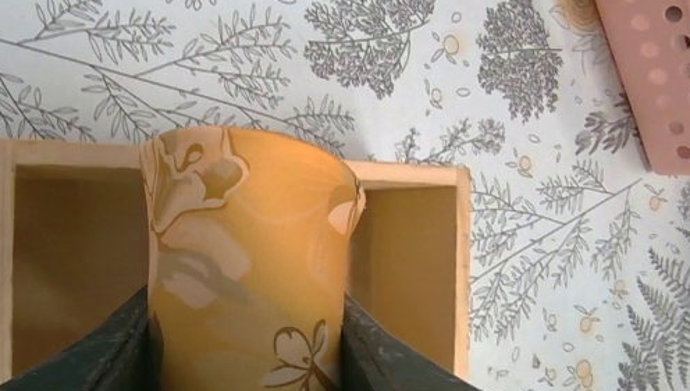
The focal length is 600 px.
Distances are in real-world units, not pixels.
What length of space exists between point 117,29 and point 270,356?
15.3 cm

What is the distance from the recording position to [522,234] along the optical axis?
1.038ft

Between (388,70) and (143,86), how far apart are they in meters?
0.11

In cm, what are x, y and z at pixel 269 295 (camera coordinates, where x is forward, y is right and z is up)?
(10.3, -1.3, -1.7)

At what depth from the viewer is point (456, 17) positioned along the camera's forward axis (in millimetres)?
295

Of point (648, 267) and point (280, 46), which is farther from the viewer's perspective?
point (648, 267)

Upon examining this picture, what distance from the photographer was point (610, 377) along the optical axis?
1.156 ft

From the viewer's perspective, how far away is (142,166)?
11.2 cm

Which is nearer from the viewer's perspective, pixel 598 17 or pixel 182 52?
pixel 182 52

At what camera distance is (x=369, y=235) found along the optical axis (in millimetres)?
258

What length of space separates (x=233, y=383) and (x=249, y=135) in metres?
0.04

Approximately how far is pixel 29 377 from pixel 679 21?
333 millimetres

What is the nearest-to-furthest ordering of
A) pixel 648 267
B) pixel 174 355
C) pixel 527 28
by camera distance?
1. pixel 174 355
2. pixel 527 28
3. pixel 648 267

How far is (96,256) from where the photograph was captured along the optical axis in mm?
200

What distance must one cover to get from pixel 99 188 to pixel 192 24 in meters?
0.07

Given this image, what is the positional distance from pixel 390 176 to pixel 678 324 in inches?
10.59

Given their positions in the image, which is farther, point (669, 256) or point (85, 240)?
point (669, 256)

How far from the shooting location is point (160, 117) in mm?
214

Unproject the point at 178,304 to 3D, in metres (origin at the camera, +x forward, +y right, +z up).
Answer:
(0.102, -0.029, -0.019)

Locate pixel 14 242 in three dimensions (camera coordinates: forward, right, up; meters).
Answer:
(0.185, -0.110, -0.016)

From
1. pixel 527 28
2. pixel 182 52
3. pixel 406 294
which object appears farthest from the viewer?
pixel 527 28

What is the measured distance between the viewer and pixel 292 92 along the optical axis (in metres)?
0.25

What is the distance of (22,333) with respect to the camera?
185 mm
